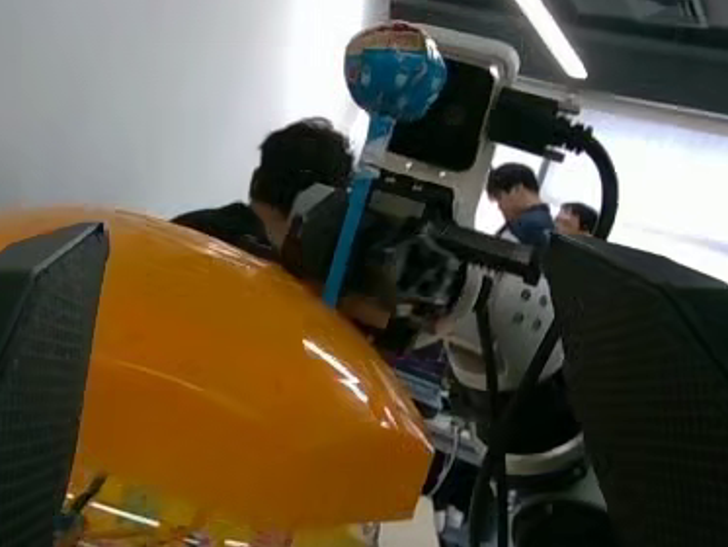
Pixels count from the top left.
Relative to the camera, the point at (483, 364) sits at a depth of 14.3 in.
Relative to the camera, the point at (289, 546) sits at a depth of 6.5 in.
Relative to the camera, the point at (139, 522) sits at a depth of 5.9 in.
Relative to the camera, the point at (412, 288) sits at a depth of 9.9 in.
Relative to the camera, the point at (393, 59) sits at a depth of 7.7 in.
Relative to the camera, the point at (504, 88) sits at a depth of 11.0 in.
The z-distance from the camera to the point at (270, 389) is 6.0 in.
